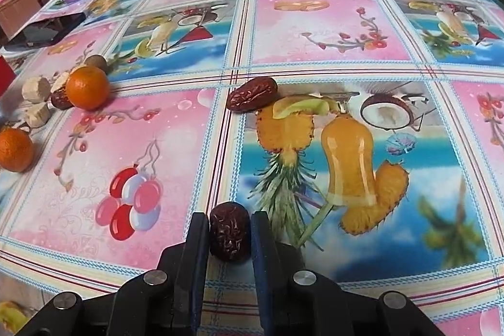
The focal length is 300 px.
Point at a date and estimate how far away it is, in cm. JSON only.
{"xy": [227, 232], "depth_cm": 11.8}
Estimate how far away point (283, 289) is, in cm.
7.5
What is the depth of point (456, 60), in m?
0.174
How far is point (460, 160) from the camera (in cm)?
12.5
